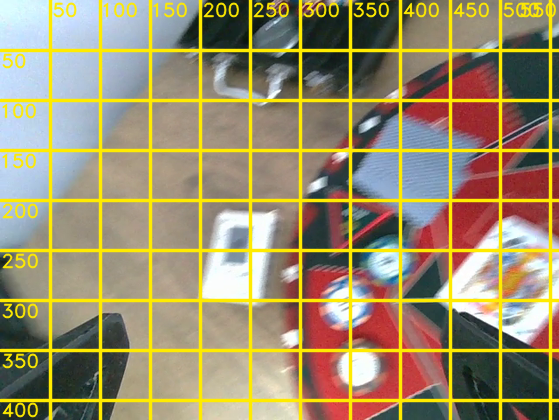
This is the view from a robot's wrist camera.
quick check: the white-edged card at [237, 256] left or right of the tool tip Left.
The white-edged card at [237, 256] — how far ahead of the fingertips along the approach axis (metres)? 0.218 m.
